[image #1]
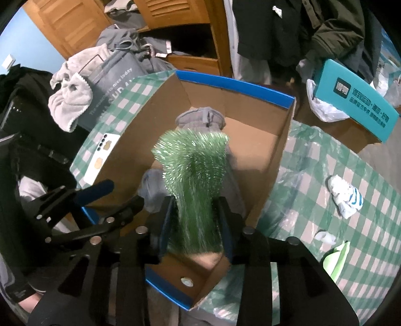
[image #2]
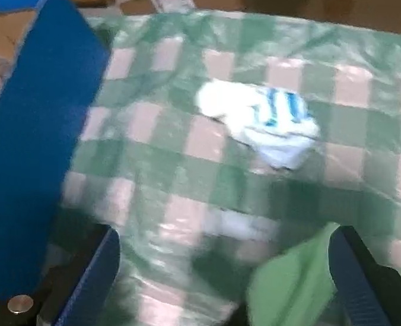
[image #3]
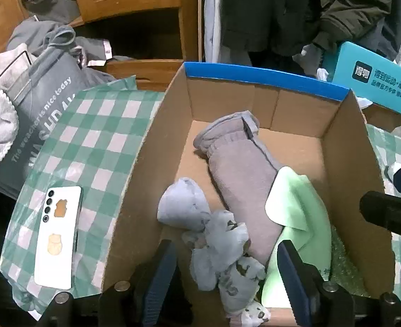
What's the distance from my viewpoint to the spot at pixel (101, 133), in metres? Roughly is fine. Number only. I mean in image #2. 0.32
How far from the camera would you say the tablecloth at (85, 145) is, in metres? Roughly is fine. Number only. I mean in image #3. 0.35
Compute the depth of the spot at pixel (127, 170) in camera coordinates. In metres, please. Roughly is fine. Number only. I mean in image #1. 0.27
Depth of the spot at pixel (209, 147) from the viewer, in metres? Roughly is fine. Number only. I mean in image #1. 0.13
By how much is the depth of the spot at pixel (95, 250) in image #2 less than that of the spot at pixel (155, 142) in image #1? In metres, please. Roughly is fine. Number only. 0.21
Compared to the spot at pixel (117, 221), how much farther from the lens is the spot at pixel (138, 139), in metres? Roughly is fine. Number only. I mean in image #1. 0.15
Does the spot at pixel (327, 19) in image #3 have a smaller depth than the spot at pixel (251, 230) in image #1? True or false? False
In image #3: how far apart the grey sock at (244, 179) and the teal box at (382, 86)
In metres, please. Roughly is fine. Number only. 0.51
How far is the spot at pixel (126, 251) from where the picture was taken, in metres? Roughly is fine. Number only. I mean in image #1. 0.06
